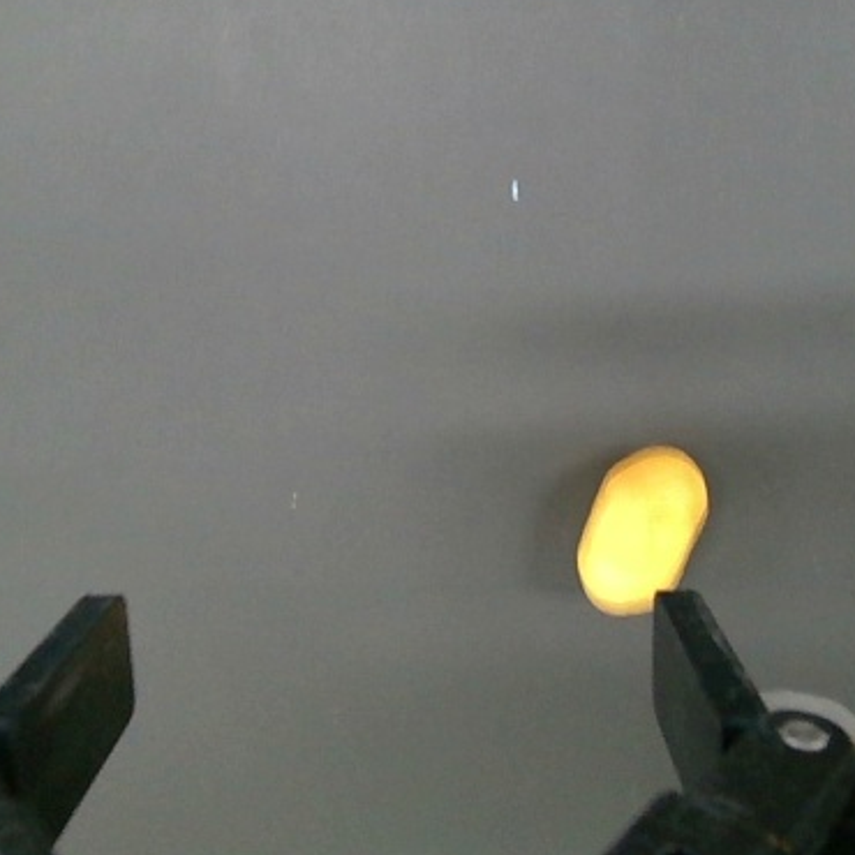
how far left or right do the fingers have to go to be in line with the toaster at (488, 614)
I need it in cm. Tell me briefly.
I can't spot any toaster.
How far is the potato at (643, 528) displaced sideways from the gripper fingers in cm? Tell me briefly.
I'd say 10.9 centimetres to the right.
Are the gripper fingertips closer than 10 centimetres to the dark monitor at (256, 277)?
I don't see any dark monitor in this image.
